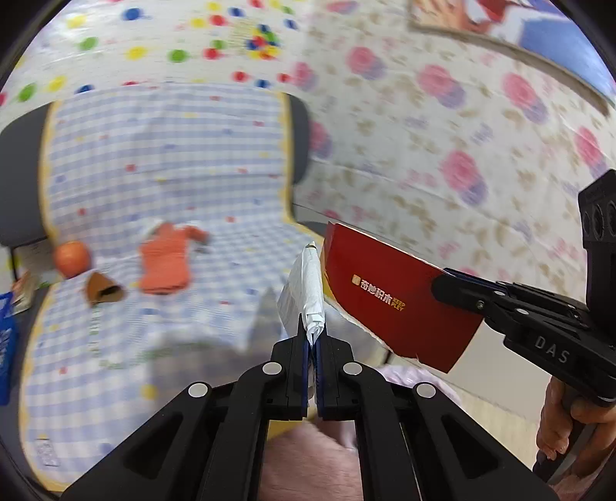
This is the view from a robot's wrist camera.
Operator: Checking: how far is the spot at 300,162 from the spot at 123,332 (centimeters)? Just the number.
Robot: 53.9
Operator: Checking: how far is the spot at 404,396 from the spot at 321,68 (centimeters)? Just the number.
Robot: 92.5
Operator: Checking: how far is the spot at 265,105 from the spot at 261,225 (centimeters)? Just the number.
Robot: 30.3
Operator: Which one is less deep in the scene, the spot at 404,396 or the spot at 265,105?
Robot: spot at 404,396
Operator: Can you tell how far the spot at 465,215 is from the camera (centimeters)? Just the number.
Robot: 54.2
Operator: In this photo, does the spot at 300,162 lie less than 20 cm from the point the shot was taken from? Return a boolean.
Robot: false
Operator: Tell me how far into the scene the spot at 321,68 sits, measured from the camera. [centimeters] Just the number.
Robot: 63.3
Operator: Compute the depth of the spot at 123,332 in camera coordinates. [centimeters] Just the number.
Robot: 19.6
